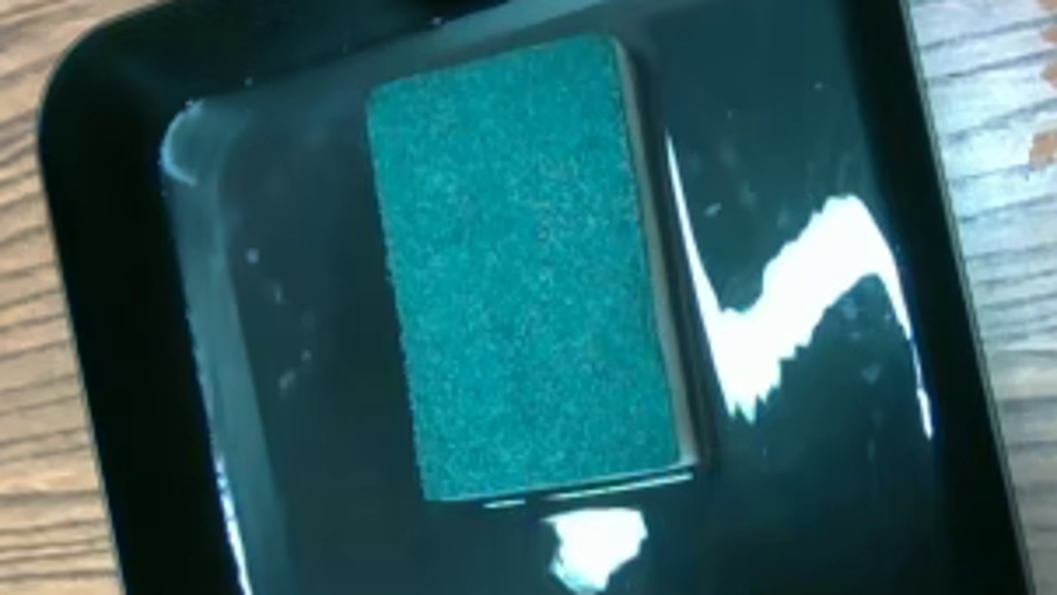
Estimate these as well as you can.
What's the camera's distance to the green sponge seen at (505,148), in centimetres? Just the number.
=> 23.6
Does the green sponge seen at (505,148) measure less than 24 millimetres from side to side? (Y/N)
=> N.
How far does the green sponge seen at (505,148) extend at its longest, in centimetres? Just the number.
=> 9.0
